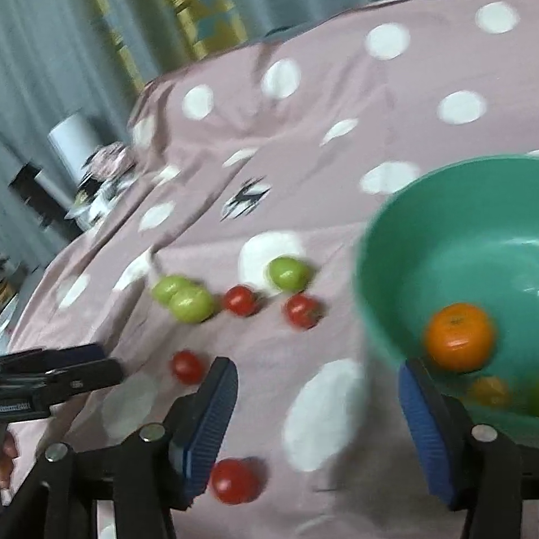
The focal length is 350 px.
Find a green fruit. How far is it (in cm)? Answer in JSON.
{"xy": [288, 274], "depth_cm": 28.9}
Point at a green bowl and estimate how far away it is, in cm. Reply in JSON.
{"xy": [489, 233], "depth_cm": 25.6}
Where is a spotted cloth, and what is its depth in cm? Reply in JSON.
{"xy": [266, 152], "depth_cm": 57.6}
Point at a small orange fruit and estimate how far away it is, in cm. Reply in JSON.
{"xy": [461, 335], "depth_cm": 18.4}
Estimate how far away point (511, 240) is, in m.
0.25
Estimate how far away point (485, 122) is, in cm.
41.4
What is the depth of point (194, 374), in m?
0.26
